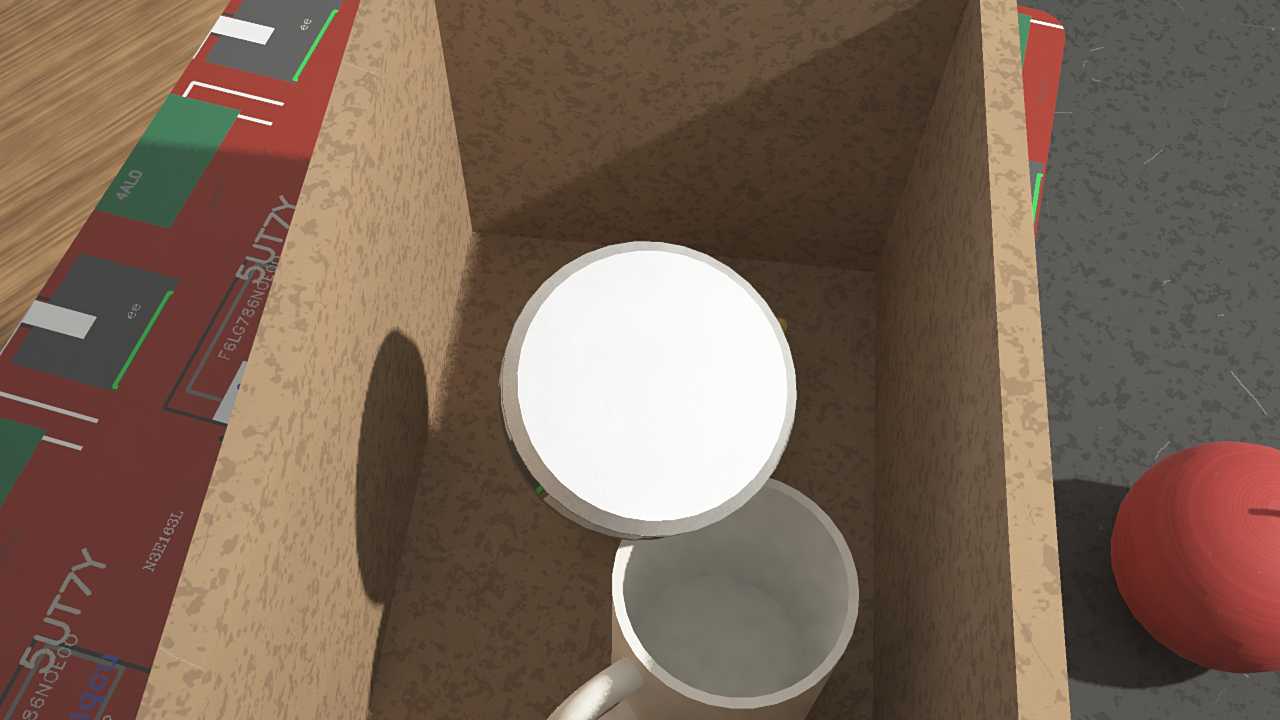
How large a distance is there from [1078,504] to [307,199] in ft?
1.042

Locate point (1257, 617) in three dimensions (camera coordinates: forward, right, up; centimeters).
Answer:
(38.6, 19.9, -8.3)

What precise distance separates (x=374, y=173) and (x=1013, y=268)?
0.186 m

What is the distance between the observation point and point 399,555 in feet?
1.462

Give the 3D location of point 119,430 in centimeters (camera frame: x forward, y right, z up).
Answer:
(47.7, -20.8, -2.8)

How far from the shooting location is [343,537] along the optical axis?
1.196ft

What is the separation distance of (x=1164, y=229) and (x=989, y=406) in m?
0.282

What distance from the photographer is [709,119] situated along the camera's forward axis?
44.8cm

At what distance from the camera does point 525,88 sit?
444 millimetres

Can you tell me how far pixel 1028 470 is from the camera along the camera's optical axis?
290mm

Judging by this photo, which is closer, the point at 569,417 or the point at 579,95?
the point at 569,417

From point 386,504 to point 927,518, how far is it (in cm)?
18.3

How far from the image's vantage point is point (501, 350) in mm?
497

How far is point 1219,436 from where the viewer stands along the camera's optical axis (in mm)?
488

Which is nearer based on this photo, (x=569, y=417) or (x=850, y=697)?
(x=569, y=417)

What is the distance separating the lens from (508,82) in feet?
1.451

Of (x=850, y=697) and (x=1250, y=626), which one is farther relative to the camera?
(x=850, y=697)
